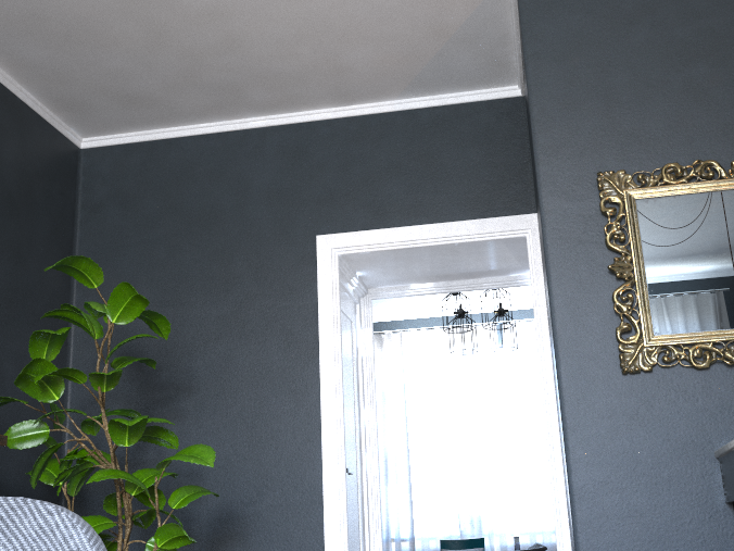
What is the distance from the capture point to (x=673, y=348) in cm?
341

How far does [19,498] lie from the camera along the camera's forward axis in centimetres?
170

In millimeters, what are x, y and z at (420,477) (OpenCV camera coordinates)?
(503, 1884, 9066)

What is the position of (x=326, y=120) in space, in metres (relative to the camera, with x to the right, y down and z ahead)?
(-0.22, -0.84, 5.21)

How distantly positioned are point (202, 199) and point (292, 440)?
4.61 feet

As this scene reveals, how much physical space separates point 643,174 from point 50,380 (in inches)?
94.8

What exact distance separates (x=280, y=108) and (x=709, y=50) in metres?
2.32

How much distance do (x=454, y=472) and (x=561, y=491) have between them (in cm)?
467

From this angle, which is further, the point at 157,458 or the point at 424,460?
the point at 424,460

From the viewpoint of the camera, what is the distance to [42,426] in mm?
3894

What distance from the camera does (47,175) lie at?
5.05 meters

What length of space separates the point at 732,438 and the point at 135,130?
3550 millimetres

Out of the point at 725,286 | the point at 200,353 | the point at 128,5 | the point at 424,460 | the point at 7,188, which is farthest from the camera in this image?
the point at 424,460

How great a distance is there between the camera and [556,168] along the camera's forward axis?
369 centimetres

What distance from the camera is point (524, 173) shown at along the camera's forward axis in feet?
16.1

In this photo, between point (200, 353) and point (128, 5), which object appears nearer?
point (128, 5)

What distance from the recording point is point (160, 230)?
5.22 m

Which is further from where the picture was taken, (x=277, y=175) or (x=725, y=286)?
(x=277, y=175)

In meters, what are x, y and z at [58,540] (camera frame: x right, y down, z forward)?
(-0.52, 0.44, 1.64)

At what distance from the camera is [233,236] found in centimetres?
513

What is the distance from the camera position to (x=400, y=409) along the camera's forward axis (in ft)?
30.7

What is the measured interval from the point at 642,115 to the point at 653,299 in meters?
0.73

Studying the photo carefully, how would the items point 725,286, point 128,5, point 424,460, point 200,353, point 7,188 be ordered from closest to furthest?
point 725,286
point 128,5
point 7,188
point 200,353
point 424,460
